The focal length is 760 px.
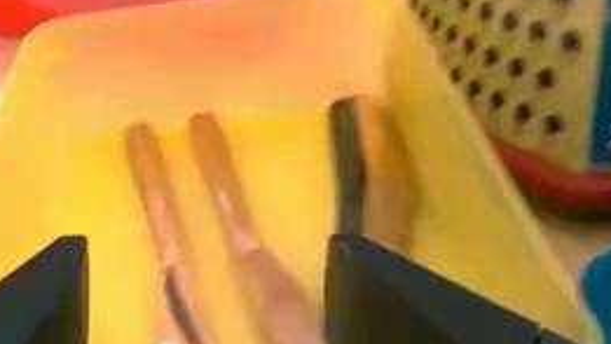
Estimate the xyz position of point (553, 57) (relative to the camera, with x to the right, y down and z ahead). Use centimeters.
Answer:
(8.9, -4.3, 30.5)

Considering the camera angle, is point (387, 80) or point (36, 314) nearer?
point (36, 314)

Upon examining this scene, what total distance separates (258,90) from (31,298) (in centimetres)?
34.0

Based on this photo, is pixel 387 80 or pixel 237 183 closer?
pixel 237 183

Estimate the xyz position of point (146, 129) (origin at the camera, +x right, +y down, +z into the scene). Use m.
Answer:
(-0.087, -0.023, 0.403)

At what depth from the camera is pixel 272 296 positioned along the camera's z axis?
304 millimetres

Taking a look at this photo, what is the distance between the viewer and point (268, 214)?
35.2 cm

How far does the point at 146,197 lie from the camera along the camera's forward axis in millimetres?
360

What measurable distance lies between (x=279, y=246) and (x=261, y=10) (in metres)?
0.130

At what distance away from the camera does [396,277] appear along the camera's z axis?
93 mm

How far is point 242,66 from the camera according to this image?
40.5 cm

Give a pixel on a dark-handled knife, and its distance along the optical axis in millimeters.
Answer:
(352, 179), 363 millimeters

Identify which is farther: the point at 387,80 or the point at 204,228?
the point at 387,80

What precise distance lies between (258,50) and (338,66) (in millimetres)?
43

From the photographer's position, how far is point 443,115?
12.32 inches

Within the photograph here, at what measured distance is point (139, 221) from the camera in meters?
0.350

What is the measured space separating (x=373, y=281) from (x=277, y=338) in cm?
20.1

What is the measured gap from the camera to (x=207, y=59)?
401mm
